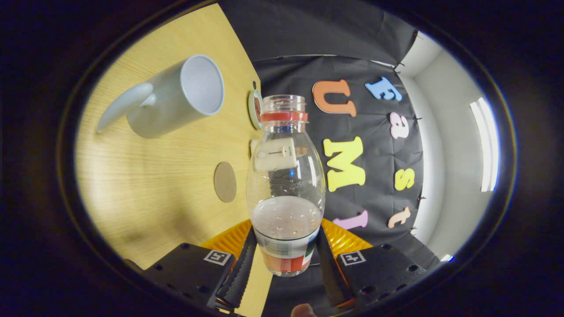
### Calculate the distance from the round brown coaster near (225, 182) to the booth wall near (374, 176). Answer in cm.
about 97.3 cm

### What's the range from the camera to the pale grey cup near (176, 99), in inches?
about 2.5 in

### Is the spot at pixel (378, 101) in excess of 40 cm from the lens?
yes

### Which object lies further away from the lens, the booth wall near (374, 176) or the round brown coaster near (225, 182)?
the booth wall

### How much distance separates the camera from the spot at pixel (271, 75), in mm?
about 824 mm

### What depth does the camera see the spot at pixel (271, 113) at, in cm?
about 8.6 cm

